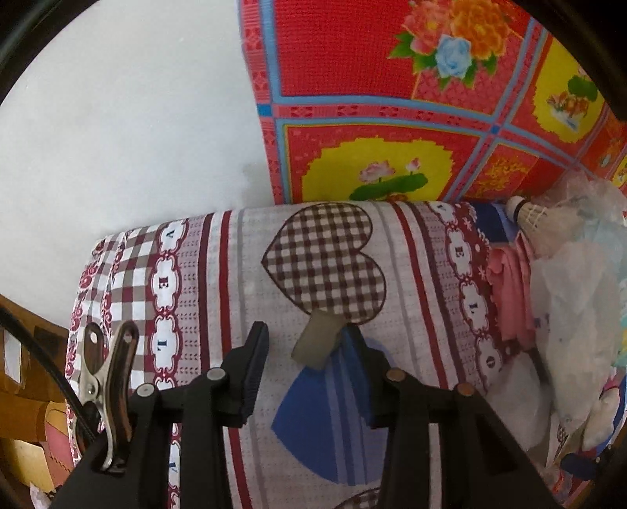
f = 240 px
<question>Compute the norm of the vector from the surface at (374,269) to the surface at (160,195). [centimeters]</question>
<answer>15.2 centimeters</answer>
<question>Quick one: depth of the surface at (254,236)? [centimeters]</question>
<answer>14.9 centimeters</answer>
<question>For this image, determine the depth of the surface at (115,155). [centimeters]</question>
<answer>10.3 centimeters</answer>
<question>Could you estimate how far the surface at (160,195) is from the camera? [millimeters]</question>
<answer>143 millimeters</answer>
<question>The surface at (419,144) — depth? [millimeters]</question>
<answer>119 millimeters</answer>
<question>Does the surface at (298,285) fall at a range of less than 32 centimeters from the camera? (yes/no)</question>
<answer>yes</answer>
